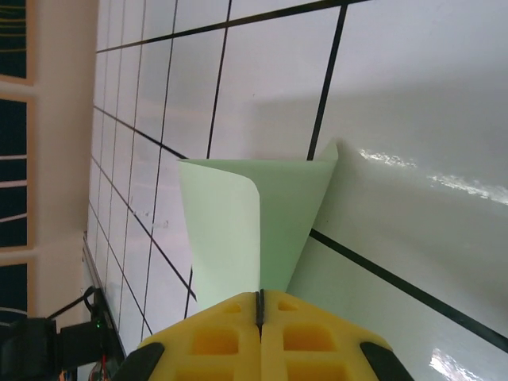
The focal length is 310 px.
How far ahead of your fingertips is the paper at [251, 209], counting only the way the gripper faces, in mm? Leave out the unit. 29
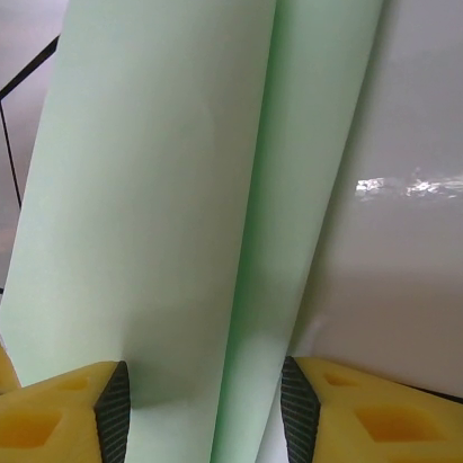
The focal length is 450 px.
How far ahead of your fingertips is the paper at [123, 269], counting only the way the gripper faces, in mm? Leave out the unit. 16
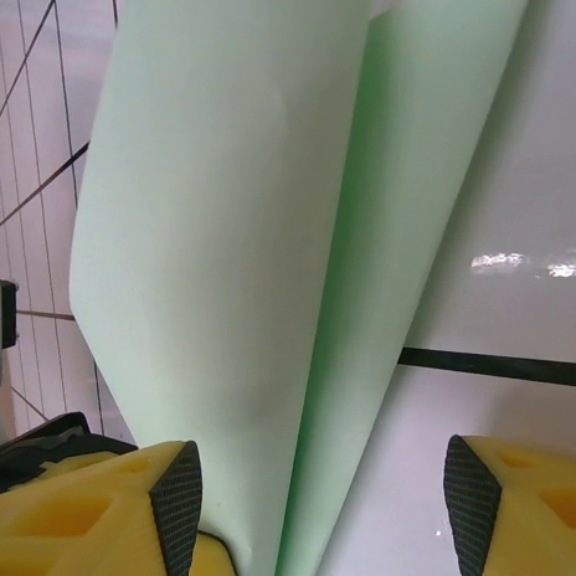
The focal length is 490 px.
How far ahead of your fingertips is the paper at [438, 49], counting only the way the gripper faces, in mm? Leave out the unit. 37
